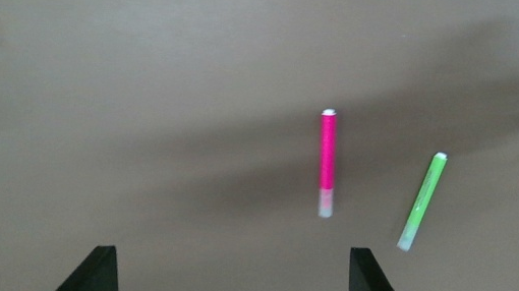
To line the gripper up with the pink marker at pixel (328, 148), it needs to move 3.6 in right.
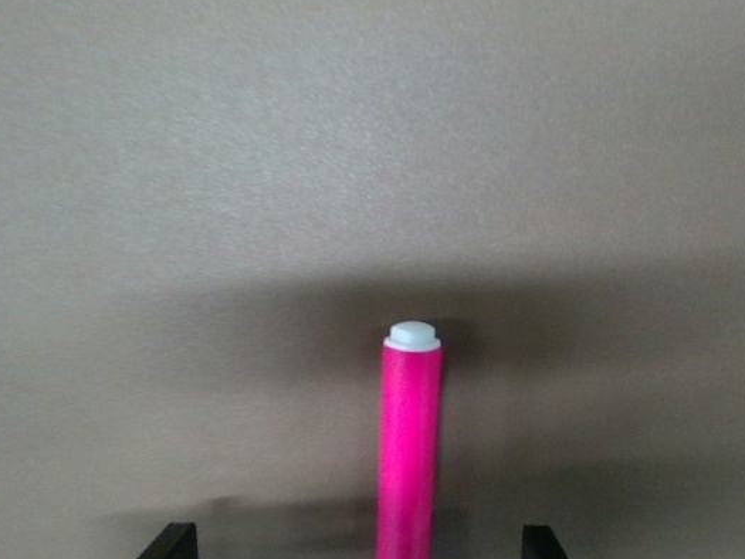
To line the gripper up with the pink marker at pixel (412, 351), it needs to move 0.6 in right.
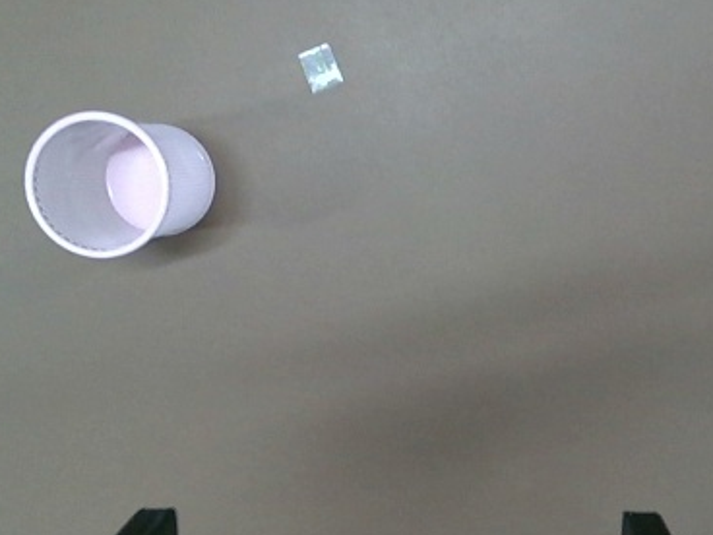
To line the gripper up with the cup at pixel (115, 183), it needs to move 9.0 in left.
